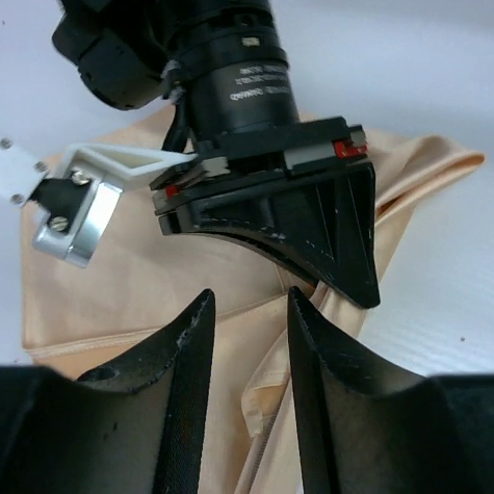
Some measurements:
How far ahead of the fingertips, along the approach axis, is the beige cloth at <87, 314>?
(A) 0.061 meters (B) 0.200 meters (C) 0.111 meters
Answer: (A)
Left of the end effector or right of it, where's the beige cloth at <87, 314>?
(A) right (B) left
Answer: (B)
